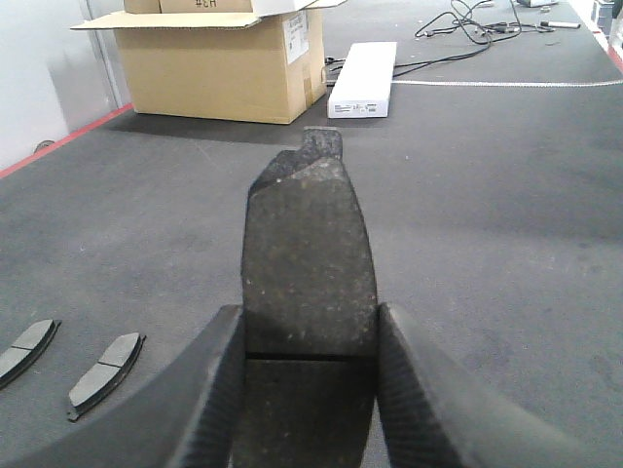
Measured from the camera, pixel <365, 58> is 1.403 m away.
Pixel <423, 181> and pixel <93, 318> are 0.559 m apart.
From pixel <453, 207> to pixel <123, 210> it is 0.559 m.
